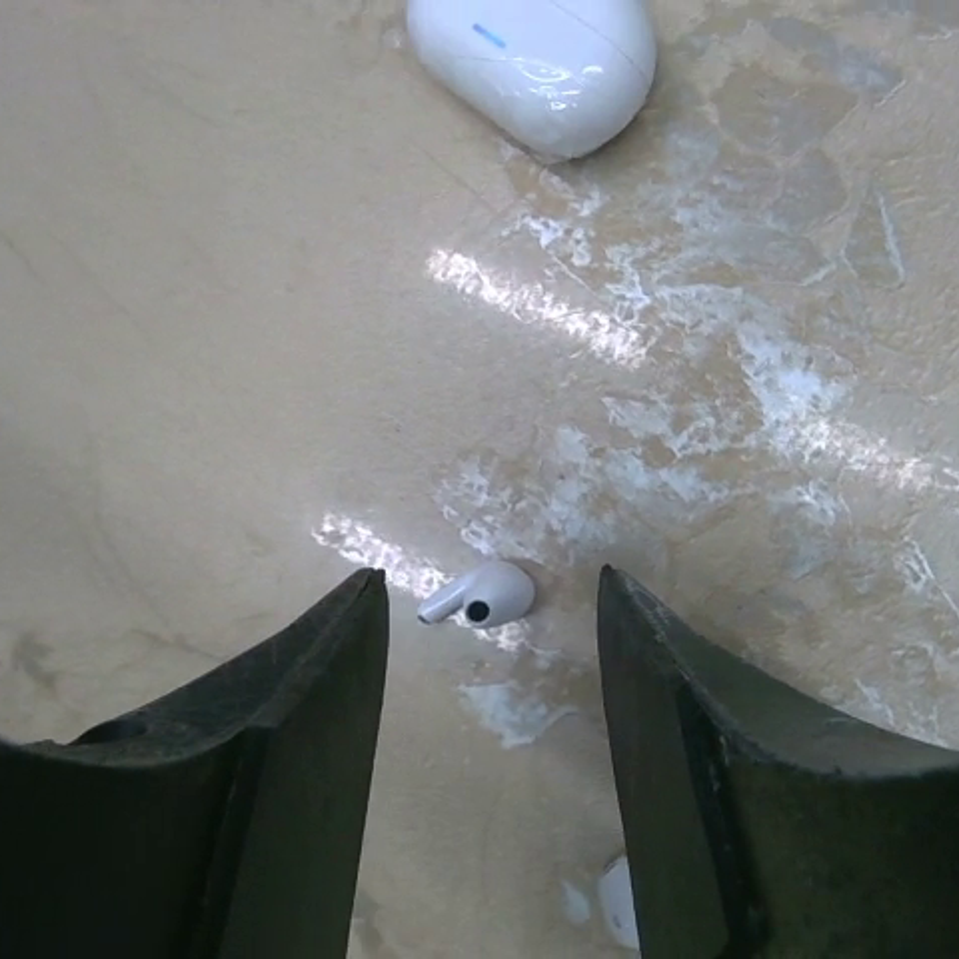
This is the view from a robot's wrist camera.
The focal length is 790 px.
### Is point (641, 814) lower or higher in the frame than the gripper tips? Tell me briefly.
Point (641, 814) is lower in the frame.

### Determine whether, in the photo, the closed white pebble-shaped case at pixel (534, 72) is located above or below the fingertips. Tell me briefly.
The closed white pebble-shaped case at pixel (534, 72) appears above the fingertips in the photo.

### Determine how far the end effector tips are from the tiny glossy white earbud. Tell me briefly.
roughly 3.7 cm

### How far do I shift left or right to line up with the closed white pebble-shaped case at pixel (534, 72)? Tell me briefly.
0.9 cm to the right, roughly.

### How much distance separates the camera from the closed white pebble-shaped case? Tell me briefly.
Its depth is about 17.4 cm.

